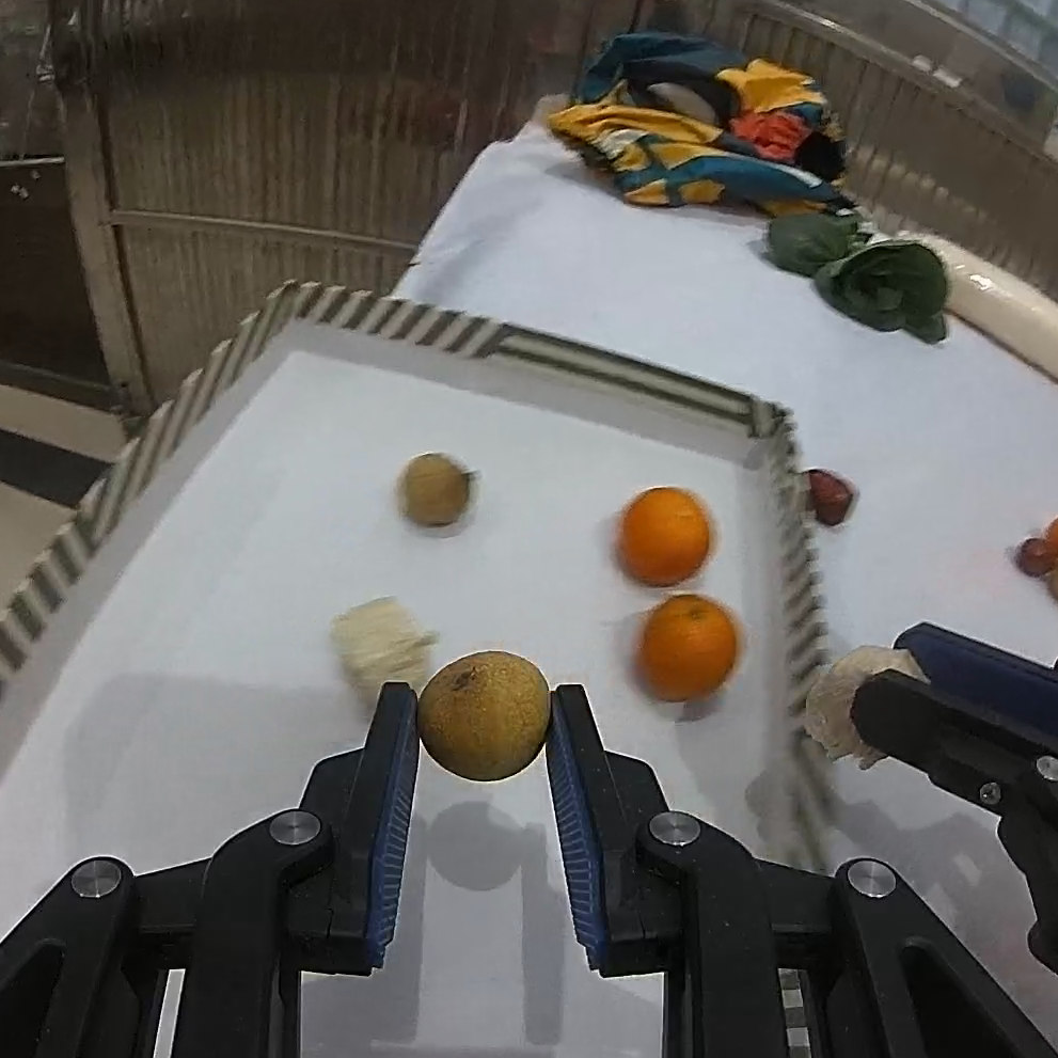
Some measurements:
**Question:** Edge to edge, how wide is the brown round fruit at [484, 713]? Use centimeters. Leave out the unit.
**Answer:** 2.3

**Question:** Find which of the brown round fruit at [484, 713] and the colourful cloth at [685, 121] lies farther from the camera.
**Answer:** colourful cloth

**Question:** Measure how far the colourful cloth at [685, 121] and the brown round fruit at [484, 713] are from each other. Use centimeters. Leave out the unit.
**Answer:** 54.5

